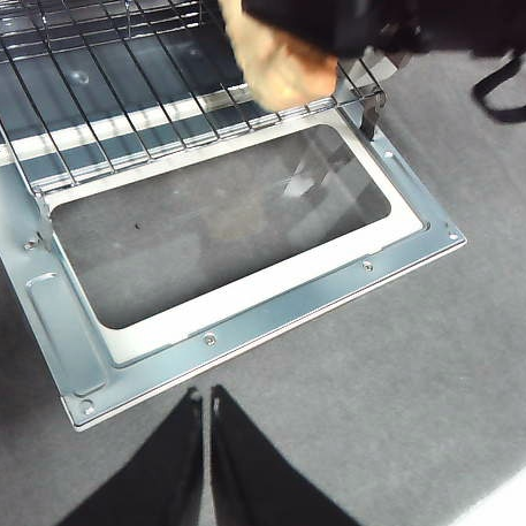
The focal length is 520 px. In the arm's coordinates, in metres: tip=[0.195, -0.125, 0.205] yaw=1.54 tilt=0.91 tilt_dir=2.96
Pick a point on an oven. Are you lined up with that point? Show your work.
Oven: at (174, 223)
Spot straight below the gripper: (146, 496)
Offset right in the image ≈ 0.010 m
Offset up in the image ≈ 0.178 m
Image right, in the arm's axes = (cos(yaw), sin(yaw)) = (cos(1.54), sin(1.54)) = (0.031, 1.000)
Image up, in the arm's axes = (-sin(yaw), cos(yaw)) = (-1.000, 0.031)
Move = offset right × image right + offset up × image up = 0.010 × (0.031, 1.000) + 0.178 × (-1.000, 0.031) = (-0.178, 0.016) m
Target = tip + move = (0.195, -0.125) + (-0.178, 0.016) = (0.017, -0.109) m
Length of the move = √((-0.178)² + 0.016²) = 0.179 m
Lined up (within 0.02 m)? 0.179 ≥ 0.02, so no
